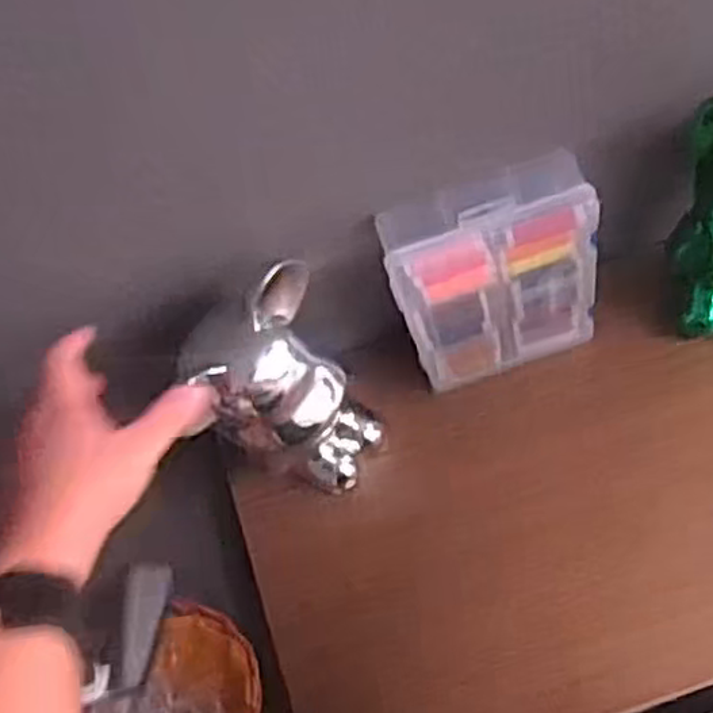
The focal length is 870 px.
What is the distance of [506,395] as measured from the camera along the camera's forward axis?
2.882 feet

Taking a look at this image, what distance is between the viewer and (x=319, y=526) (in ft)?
2.73

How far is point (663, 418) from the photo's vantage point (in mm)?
877

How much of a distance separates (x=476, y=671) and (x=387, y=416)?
269mm

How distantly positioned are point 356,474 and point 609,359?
0.29 m

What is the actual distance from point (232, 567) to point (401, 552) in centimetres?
16.2

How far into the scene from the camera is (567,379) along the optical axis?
2.920ft

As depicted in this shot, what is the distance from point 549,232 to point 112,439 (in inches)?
13.31

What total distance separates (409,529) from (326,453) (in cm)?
12.2

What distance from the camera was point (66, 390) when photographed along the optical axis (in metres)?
0.56

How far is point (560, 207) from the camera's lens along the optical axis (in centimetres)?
63.5

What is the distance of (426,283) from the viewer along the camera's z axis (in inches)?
26.05

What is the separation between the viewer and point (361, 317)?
834mm

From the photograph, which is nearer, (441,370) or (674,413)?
(441,370)

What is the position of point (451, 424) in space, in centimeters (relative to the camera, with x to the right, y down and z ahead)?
(9.6, 6.9, 86.6)

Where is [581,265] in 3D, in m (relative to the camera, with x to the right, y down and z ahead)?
(0.183, -0.072, 0.699)

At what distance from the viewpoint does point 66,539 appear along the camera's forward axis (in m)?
0.51

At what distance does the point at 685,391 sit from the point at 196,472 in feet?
1.62

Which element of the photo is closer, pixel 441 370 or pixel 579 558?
pixel 441 370

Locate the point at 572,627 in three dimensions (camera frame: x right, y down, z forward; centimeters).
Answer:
(22.2, 28.0, 85.6)
